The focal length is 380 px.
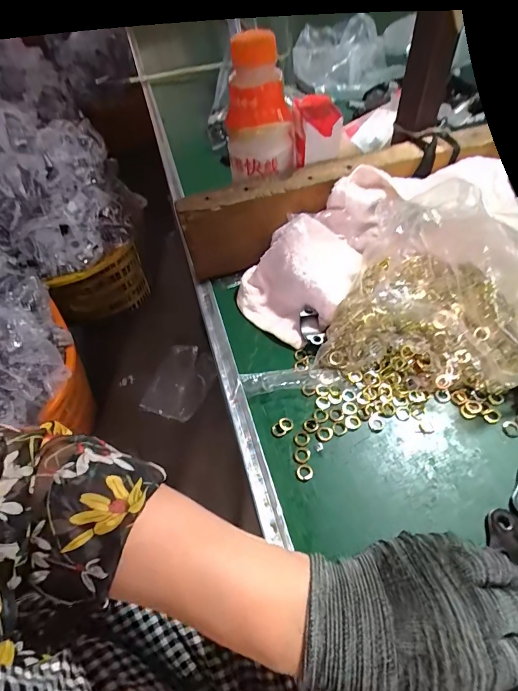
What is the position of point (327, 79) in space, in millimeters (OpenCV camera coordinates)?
(117, -455, 644)

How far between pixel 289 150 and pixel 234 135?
57 millimetres

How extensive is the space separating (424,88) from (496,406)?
306 millimetres

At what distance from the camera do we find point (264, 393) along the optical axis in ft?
1.092

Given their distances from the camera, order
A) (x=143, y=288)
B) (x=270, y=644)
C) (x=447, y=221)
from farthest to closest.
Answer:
(x=143, y=288) > (x=447, y=221) > (x=270, y=644)

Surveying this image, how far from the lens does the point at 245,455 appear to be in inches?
12.00

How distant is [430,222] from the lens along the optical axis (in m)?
0.286

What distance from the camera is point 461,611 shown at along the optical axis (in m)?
0.189

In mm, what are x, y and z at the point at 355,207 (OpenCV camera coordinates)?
(93, -132, 361)

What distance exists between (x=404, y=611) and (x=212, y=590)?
0.103 metres

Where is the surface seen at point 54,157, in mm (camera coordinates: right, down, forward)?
(-623, -571, 1147)

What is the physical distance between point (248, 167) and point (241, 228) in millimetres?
66

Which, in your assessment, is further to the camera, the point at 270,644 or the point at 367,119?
the point at 367,119

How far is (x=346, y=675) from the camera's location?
0.628 ft

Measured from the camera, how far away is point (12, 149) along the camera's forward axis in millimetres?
1227

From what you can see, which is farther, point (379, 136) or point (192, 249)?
point (379, 136)

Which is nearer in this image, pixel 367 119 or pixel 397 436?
pixel 397 436

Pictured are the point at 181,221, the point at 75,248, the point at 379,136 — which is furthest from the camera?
the point at 75,248

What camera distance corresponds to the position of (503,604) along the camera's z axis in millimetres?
198

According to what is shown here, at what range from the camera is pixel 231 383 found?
13.73 inches

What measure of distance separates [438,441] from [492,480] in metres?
0.044

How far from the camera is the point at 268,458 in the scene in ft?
1.003

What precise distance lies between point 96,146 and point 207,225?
1.120 meters
